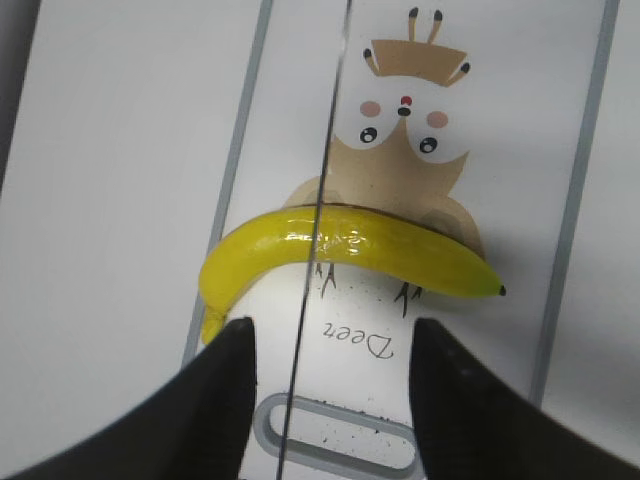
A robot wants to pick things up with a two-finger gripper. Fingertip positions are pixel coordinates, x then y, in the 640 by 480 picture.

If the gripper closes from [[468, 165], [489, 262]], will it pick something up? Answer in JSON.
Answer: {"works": false, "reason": "finger_hits_object"}

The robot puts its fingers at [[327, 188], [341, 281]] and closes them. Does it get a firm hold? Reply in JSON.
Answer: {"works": true}

